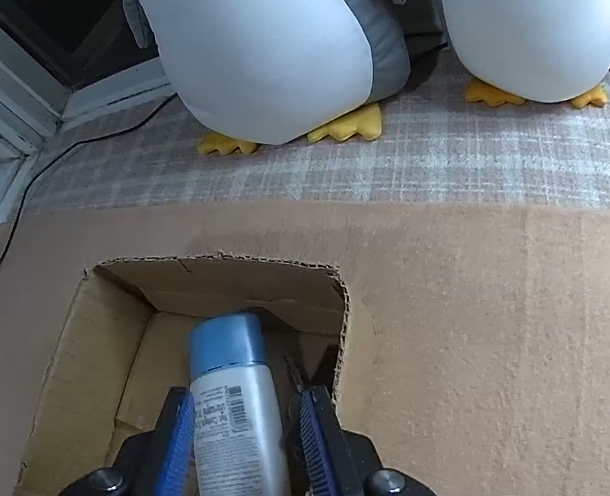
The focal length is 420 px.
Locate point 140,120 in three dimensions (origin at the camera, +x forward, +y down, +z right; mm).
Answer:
(429, -144, -176)

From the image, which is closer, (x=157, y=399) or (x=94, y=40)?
(x=157, y=399)

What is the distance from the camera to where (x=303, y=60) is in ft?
0.787

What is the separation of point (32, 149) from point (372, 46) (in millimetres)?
510

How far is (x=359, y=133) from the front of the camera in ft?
0.965

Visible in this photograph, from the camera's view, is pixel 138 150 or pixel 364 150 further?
pixel 138 150

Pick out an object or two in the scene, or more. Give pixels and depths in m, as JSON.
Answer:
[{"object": "white bottle", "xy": [245, 474], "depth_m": 0.167}]

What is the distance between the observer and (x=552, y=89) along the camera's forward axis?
22.4 centimetres

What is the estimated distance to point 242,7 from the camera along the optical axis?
0.709ft

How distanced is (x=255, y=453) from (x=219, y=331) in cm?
6.3

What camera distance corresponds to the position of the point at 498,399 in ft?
0.582

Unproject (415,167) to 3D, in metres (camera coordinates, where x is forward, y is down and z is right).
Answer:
(0.263, -0.052, 0.071)

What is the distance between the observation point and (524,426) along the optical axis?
0.166m

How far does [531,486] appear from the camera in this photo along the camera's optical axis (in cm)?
15.1

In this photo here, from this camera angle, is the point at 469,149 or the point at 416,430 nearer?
the point at 416,430

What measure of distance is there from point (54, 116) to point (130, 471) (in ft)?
1.927

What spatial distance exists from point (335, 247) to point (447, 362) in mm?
94

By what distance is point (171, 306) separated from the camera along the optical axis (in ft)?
0.849
